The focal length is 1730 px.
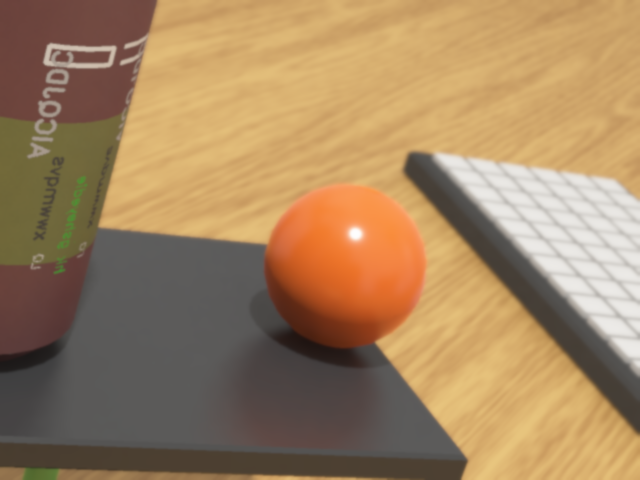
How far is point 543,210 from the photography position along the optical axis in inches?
33.69

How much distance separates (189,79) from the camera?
0.93 m

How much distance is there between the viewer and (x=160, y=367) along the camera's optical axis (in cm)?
42.0

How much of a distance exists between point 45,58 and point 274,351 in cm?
11.7

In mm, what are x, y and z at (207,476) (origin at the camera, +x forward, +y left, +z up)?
(564, 37, -77)

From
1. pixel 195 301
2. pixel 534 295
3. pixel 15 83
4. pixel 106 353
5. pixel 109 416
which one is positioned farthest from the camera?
pixel 534 295

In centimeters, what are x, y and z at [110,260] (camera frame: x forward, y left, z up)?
(46.8, 5.7, -0.6)

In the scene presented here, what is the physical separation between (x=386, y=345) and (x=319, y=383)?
0.26 m

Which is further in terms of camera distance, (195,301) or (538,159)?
(538,159)

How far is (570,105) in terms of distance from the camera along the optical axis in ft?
3.64

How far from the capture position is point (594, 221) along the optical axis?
2.815 ft

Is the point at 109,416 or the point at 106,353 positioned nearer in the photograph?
the point at 109,416

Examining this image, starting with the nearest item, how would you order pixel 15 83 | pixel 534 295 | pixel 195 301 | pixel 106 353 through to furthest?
1. pixel 15 83
2. pixel 106 353
3. pixel 195 301
4. pixel 534 295

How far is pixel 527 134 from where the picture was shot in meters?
1.02

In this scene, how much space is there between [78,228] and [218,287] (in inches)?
3.44

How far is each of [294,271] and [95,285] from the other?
0.177 ft

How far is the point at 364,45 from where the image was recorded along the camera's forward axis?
3.603 ft

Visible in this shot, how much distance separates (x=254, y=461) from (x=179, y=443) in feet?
0.07

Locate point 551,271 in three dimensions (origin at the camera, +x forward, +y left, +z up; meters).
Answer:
(0.777, -0.104, -0.014)

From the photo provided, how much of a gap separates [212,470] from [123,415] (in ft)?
0.08

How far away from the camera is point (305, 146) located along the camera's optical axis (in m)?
0.89

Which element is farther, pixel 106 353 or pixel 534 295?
pixel 534 295

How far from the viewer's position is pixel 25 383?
394 mm
